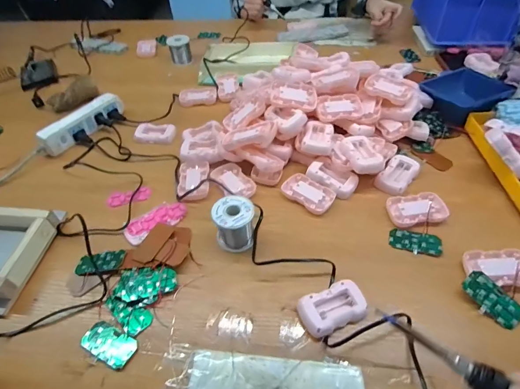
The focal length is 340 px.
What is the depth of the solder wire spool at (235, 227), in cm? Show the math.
Edge pixels: (232, 195), (232, 252)
True size ≈ 8.7 cm
Size in pixels = 252 - 195 = 57 px
Depth = focal length * true size / size in pixels = 340 * 8.7 / 57 = 51.9 cm
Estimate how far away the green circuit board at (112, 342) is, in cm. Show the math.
Edge pixels: (86, 331), (130, 358)
True size ≈ 6.5 cm
Size in pixels = sqrt((130 - 86)^2 + (358 - 331)^2) = 52 px
Depth = focal length * true size / size in pixels = 340 * 6.5 / 52 = 42.5 cm
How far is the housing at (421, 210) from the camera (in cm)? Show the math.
Edge pixels: (388, 214), (446, 205)
True size ≈ 9.4 cm
Size in pixels = sqrt((446 - 388)^2 + (214 - 205)^2) = 59 px
Depth = focal length * true size / size in pixels = 340 * 9.4 / 59 = 54.2 cm
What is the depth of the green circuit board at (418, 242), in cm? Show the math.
Edge pixels: (388, 239), (442, 248)
True size ≈ 8.3 cm
Size in pixels = sqrt((442 - 388)^2 + (248 - 239)^2) = 55 px
Depth = focal length * true size / size in pixels = 340 * 8.3 / 55 = 51.3 cm
